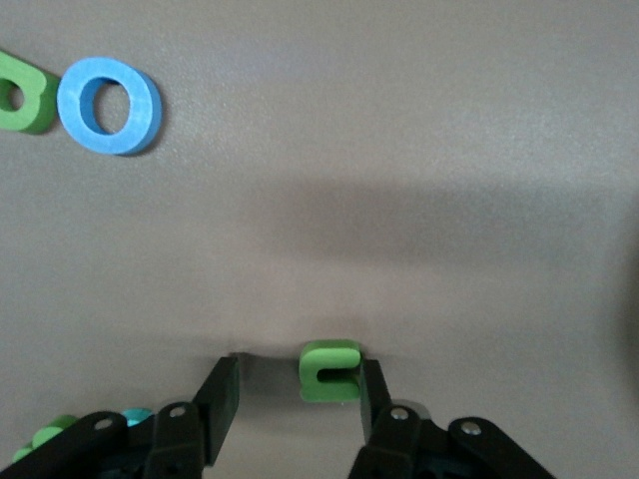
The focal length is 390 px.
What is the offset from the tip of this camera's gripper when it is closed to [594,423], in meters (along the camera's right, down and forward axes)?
(0.128, 0.016, 0.002)

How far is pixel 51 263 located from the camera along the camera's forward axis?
0.487 feet

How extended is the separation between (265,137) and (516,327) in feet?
0.410

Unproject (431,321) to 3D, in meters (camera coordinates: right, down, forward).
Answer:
(0.044, 0.031, 0.156)

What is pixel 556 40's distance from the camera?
13.6 centimetres

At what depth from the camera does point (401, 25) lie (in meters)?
0.134

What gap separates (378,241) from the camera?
0.489 ft

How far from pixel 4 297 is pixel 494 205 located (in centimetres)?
19.4

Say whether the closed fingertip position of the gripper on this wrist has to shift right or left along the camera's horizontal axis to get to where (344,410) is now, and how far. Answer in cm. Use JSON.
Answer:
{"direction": "right", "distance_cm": 2.0}

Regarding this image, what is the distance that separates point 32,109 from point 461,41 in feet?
0.494

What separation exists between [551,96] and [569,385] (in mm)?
118

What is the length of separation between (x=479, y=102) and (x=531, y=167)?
32 mm

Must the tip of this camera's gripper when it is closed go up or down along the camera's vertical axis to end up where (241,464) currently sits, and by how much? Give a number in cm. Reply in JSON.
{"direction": "down", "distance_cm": 3.4}

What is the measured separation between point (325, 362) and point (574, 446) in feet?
0.388

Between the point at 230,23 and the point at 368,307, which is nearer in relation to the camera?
the point at 230,23

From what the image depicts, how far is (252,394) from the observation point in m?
0.161

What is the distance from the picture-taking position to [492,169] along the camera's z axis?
0.474 ft

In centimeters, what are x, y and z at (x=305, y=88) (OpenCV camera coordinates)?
(-0.6, -5.5, 13.7)

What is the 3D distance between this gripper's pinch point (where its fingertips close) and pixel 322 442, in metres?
0.026

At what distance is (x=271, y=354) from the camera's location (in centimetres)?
15.8

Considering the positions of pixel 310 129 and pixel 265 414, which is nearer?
pixel 310 129

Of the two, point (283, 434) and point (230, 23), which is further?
point (283, 434)

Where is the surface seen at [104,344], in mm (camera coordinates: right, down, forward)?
(-88, 41, 155)

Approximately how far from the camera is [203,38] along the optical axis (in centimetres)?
13.4

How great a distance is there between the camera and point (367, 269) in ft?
0.496
